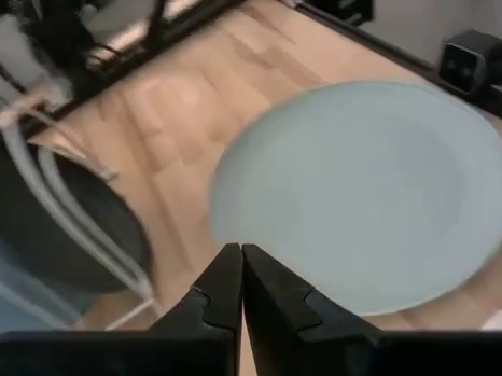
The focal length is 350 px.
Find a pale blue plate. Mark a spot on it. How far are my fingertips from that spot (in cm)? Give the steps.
Where the fingertips would meet: pixel (242, 258), depth ≈ 11.0 cm
Pale blue plate: pixel (368, 194), depth ≈ 32.7 cm
Forward = object depth − fingertip depth = 32.7 − 11.0 = 21.7 cm
Right of the fingertips ≈ 13.9 cm
Down from the fingertips ≈ -2.2 cm
Straight-line distance = √(forward² + right² + down²) = √(21.7² + 13.9² + (-2.2)²) = 25.9 cm
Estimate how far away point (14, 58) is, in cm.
268.4
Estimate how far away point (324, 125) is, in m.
0.39
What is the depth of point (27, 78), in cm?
278.5
